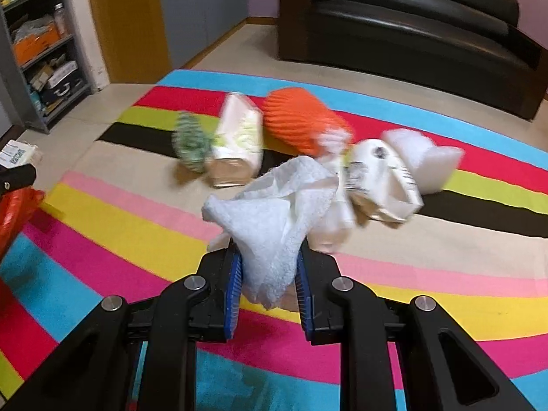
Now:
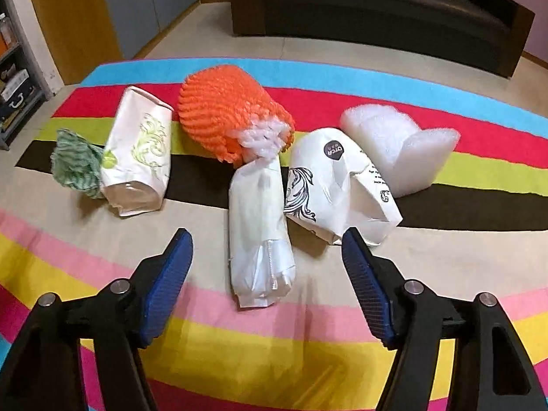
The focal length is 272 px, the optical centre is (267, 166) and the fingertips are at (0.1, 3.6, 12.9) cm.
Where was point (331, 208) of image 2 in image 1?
[377, 188]
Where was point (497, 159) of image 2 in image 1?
[498, 180]
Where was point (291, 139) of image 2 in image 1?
[350, 144]
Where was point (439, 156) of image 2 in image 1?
[447, 166]
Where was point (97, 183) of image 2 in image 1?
[204, 157]
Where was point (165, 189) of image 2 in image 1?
[259, 168]
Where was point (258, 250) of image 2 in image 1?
[329, 209]
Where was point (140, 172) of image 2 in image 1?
[242, 153]
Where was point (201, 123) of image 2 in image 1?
[289, 126]
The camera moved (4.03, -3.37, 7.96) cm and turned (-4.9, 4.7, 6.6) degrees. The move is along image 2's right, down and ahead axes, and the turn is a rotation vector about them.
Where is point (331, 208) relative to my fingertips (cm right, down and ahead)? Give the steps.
Same point in image 1: (377, 188)
Lens distortion: small
Without the rotation = (377, 188) rotated by (4.9, -4.7, -6.6) degrees = (352, 153)
Shift in y = 153 - 208 = -55 px
Pixels from centre = 153 - 166 = -13 px
Depth = (focal length * move down - pixels from centre * move ahead) / shift = (272 * (-3.37) - (-13) * 7.96) / (-55) = (-916.64 - (-103.48)) / (-55) = -813.16 / (-55) = 14.8 cm
Right of the camera ≈ 3.6 cm
Down from the camera ≈ 2.4 cm
Offset = (right, down, depth) - fingertips = (3.6, 2.4, 14.8) - (0.1, 3.6, 12.9) = (3.5, -1.2, 1.9) cm
Between the fingers? no
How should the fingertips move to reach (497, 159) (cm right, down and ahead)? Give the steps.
Same point in image 1: (498, 180)
Lens distortion: too large to triangulate
Depth ≈ 21.4 cm
Right of the camera ≈ 24.9 cm
Down from the camera ≈ -0.7 cm
Offset = (right, down, depth) - fingertips = (24.9, -0.7, 21.4) - (0.1, 3.6, 12.9) = (24.8, -4.3, 8.5) cm
Between the fingers? no
